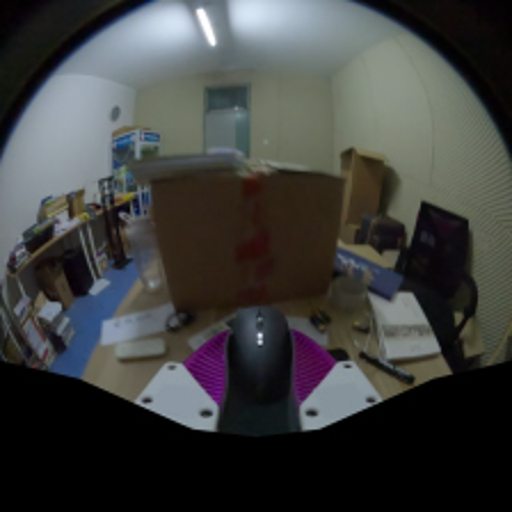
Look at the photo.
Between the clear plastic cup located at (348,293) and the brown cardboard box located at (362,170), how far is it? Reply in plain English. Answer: Somewhere around 1768 mm.
